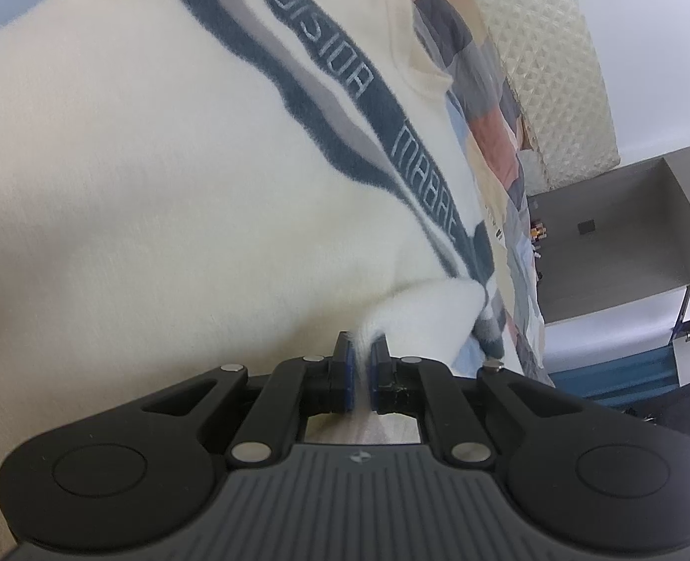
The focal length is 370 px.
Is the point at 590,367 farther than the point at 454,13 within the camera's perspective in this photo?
Yes

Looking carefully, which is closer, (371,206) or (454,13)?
(371,206)

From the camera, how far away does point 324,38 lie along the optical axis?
286 millimetres

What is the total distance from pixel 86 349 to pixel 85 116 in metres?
0.087

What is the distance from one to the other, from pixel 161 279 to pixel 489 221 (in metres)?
0.811

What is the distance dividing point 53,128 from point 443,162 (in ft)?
1.466

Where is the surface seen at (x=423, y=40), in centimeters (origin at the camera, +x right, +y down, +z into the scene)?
(16.2, -50.7, 66.6)

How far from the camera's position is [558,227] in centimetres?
161.6

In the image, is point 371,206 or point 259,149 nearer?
point 259,149

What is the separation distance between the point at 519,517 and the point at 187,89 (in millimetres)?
198

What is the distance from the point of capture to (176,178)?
141 mm

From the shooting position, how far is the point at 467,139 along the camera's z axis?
31.87 inches

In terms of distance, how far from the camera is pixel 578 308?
1.490 m

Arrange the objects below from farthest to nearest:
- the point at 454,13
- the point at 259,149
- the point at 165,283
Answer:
the point at 454,13 > the point at 259,149 > the point at 165,283

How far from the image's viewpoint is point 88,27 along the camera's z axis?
10.9 cm

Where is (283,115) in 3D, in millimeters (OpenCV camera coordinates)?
(-39, -101, 212)

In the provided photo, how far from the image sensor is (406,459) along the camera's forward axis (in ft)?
0.204

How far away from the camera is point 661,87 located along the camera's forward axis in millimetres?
937

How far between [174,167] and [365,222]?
0.134m

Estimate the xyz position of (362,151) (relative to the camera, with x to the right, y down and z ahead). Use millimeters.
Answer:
(13, -101, 282)

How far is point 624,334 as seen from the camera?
1.550 metres

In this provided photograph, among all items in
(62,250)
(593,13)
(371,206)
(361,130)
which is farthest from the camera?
(593,13)

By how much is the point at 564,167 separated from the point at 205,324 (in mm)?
1573
